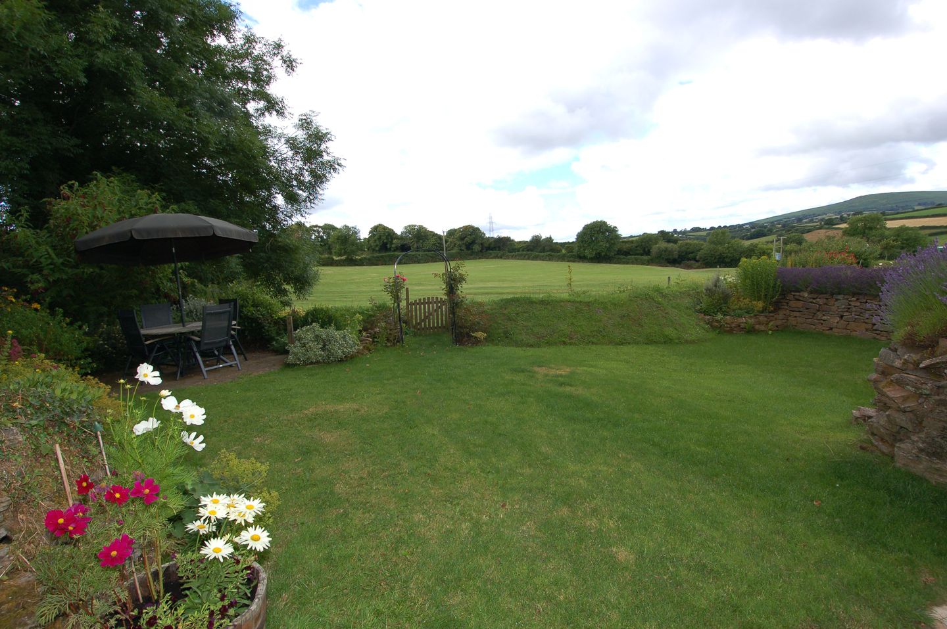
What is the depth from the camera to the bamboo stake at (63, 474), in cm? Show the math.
Edges: (55, 443), (71, 505)
Actual span across the line of sight ≈ 26.4 cm
Span in pixels = sqrt((71 - 55)^2 + (505 - 443)^2) = 64 px
Focal length ≈ 440 px
Distance from the camera = focal length * actual span / span in pixels = 440 * 26.4 / 64 = 181.5 cm
